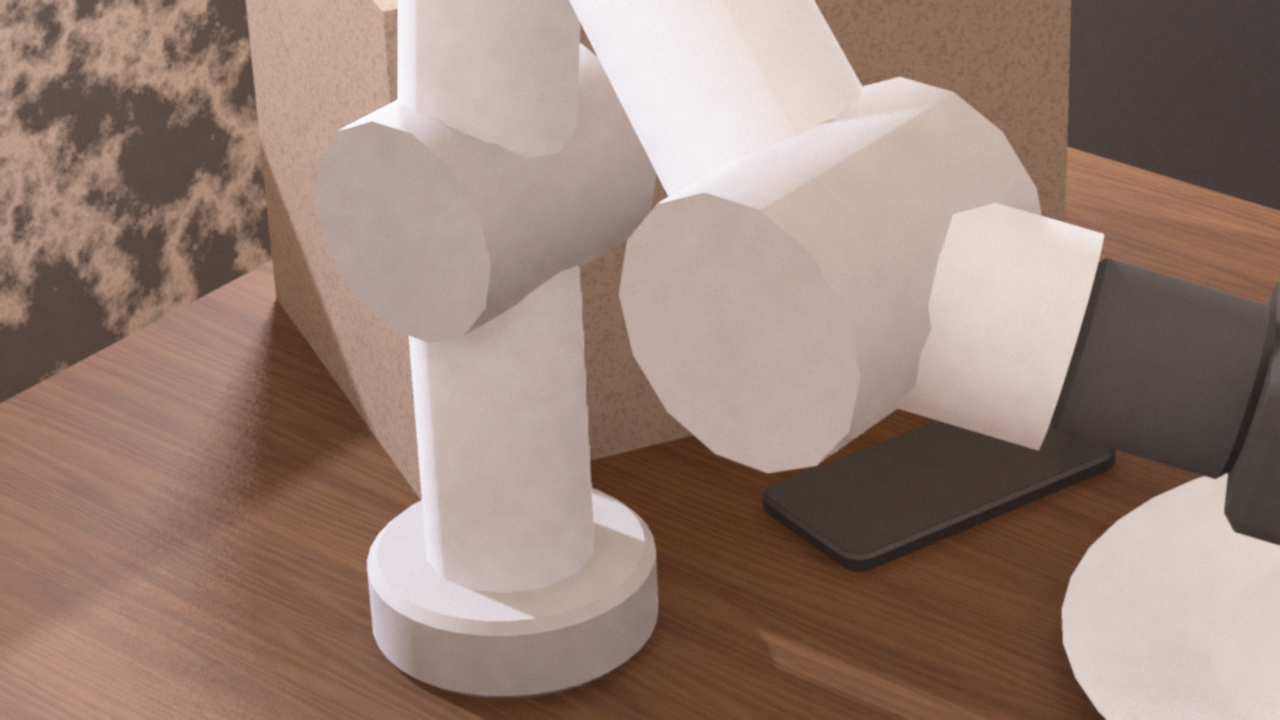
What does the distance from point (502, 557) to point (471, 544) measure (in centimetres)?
1.3

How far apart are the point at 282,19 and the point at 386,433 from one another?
0.181 metres

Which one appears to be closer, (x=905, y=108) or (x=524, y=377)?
(x=905, y=108)

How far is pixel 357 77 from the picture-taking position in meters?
1.371

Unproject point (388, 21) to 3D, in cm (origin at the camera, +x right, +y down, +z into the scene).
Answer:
(-9.6, -13.0, 131.9)

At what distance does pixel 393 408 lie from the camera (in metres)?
1.433

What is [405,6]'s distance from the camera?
1.195 meters

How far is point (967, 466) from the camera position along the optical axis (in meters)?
1.416

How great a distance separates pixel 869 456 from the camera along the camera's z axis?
1426 millimetres

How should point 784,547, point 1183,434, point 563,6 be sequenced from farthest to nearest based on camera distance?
point 784,547, point 563,6, point 1183,434

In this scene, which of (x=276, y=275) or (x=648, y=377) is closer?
(x=648, y=377)

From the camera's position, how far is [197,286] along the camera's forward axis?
5.973 feet

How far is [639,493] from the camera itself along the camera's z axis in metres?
1.423

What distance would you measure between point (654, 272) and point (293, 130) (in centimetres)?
54.5

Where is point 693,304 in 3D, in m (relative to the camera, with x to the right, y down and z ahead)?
(0.015, -0.016, 0.963)

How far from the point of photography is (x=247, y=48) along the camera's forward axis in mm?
1797

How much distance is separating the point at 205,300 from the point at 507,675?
0.365 meters
